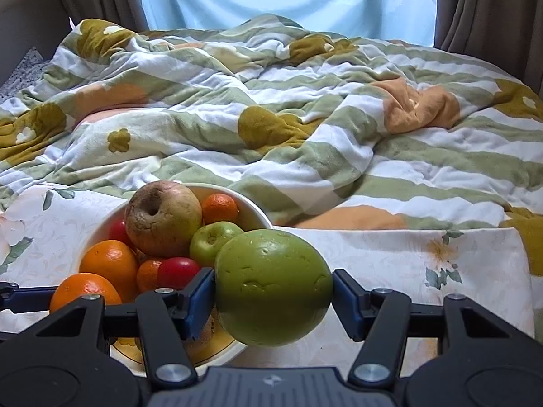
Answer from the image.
1. If the items were listed from top to bottom as they appear in the image, would the wrinkled brown apple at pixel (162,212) come after the large dimpled green fruit at pixel (272,281)?
no
2. If a ripple spread out evenly in all directions from the camera, which object would it pass first, the wrinkled brown apple or the large dimpled green fruit at pixel (272,281)?
the large dimpled green fruit
3. After the wrinkled brown apple and the large dimpled green fruit at pixel (272,281) trade places, the wrinkled brown apple ends up on which side of where it started in the image, right or left?
right
4. Suppose a hand passes sideways just in front of the lens, blocking the large dimpled green fruit at pixel (272,281) earlier than the wrinkled brown apple. From which side, left or right, did it enter?
right
5. Scanning the photo bottom row first and moving up, which gets encountered earlier, the large dimpled green fruit at pixel (272,281) or the wrinkled brown apple?
the large dimpled green fruit
